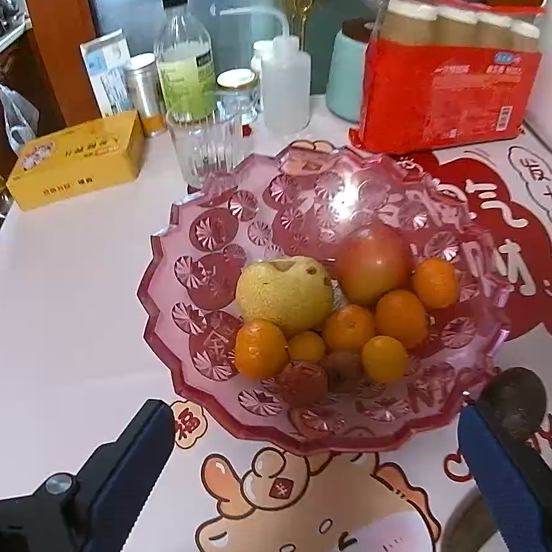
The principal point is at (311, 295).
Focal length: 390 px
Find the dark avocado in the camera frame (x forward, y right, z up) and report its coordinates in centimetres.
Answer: (24.1, 14.8, -7.1)
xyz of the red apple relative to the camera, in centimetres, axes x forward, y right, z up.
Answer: (28.8, 4.6, 2.7)
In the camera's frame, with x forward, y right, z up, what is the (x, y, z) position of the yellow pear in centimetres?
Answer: (27.0, -2.0, 0.5)
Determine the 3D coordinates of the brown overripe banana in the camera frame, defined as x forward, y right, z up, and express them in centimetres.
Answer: (21.7, 10.6, -15.7)
